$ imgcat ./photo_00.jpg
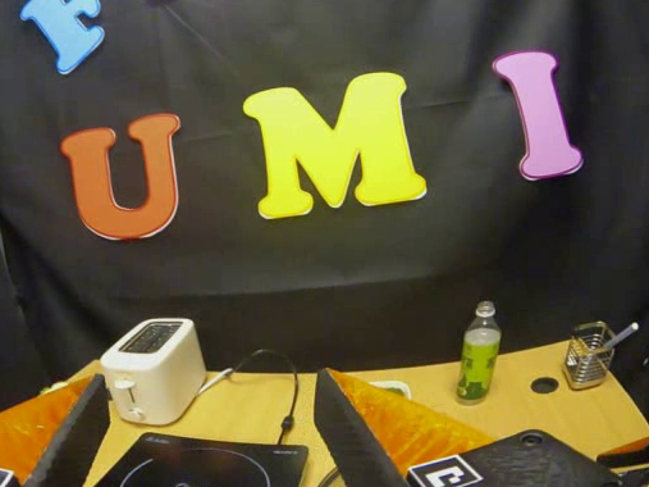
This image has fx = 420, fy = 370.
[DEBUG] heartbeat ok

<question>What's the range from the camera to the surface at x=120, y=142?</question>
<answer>about 0.82 meters</answer>
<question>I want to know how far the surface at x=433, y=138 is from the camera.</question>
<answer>about 0.79 meters</answer>
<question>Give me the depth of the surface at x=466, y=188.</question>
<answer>about 0.80 meters</answer>
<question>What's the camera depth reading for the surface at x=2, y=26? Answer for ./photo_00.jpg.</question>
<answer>about 0.73 meters</answer>
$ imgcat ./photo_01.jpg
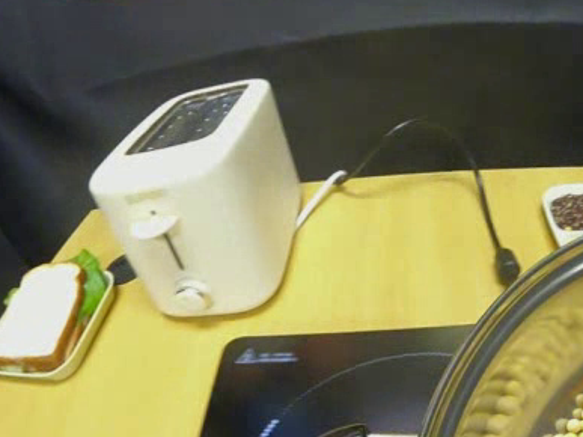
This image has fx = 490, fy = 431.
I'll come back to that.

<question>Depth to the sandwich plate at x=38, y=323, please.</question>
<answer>about 0.42 meters</answer>
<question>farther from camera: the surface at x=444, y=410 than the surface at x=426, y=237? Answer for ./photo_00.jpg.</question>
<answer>no</answer>
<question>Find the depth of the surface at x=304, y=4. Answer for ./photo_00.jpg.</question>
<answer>about 0.72 meters</answer>
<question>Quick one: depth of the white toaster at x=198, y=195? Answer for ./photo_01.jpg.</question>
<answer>about 0.34 meters</answer>
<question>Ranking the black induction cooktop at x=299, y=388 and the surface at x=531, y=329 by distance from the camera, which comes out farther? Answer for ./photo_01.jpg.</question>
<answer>the black induction cooktop at x=299, y=388</answer>
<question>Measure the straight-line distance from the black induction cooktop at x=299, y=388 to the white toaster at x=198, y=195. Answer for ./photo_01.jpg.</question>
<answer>about 0.17 meters</answer>
